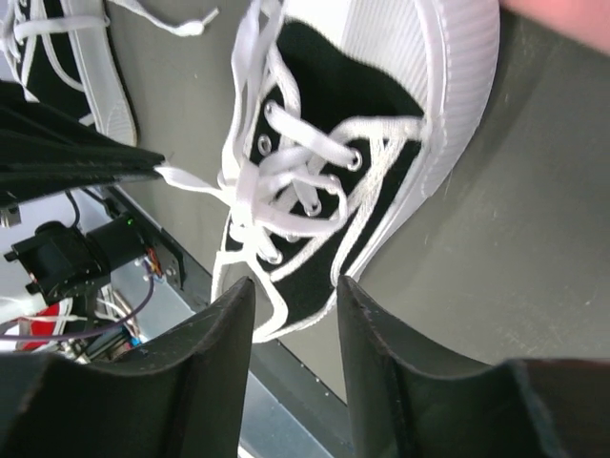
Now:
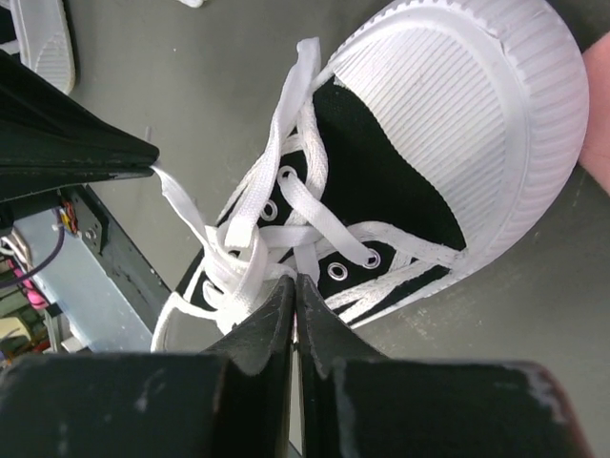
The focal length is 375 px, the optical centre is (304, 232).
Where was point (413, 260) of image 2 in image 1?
[384, 142]
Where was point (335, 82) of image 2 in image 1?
[287, 20]
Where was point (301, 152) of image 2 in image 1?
[276, 85]
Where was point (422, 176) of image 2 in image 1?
[368, 60]
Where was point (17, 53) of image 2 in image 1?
[93, 123]
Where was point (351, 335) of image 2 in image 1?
on the gripper
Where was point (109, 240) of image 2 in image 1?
[186, 274]
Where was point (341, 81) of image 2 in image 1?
[290, 16]
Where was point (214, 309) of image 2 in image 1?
[241, 244]
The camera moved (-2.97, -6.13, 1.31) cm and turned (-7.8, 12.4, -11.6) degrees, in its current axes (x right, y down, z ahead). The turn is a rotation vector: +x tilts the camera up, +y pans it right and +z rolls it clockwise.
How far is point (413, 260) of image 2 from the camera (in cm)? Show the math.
Match in image 1: (384, 142)
Lens distortion: small
With the camera's turn undone = (384, 142) rotated by (7.8, -12.4, 11.6) degrees = (325, 100)
Disparity in y = 100 - 260 = -160 px
Pixels from centre = 100 - 232 = -132 px
Depth = (focal length * move down - pixels from centre * move ahead) / disparity = (375 * (-6.13) - (-132) * 1.31) / (-160) = (-2298.75 - (-172.92)) / (-160) = -2125.83 / (-160) = 13.3 cm
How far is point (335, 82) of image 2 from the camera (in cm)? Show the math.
Match in image 1: (287, 20)
Lens distortion: small
With the camera's turn undone = (287, 20) rotated by (7.8, -12.4, 11.6) degrees = (253, -67)
Disparity in y = -67 - 82 = -149 px
Pixels from centre = -67 - 232 = -299 px
Depth = (focal length * move down - pixels from centre * move ahead) / disparity = (375 * (-6.13) - (-299) * 1.31) / (-149) = (-2298.75 - (-391.69)) / (-149) = -1907.06 / (-149) = 12.8 cm
